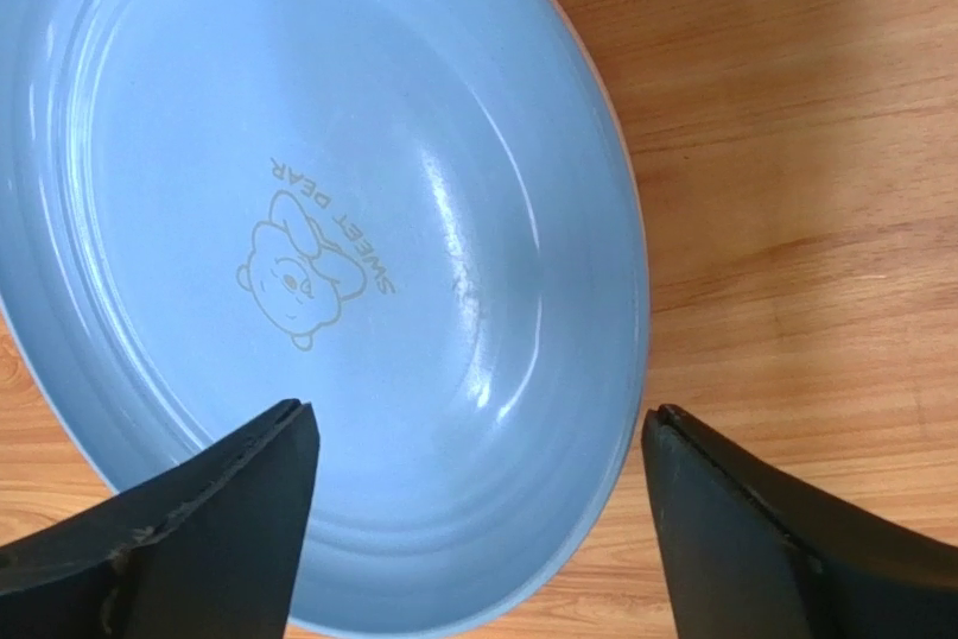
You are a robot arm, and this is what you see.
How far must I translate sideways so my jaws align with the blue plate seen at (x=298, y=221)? Left: 0.045 metres
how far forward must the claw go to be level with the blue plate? 0.063 metres
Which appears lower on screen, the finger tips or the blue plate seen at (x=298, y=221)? The finger tips
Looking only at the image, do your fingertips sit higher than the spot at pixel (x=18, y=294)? No
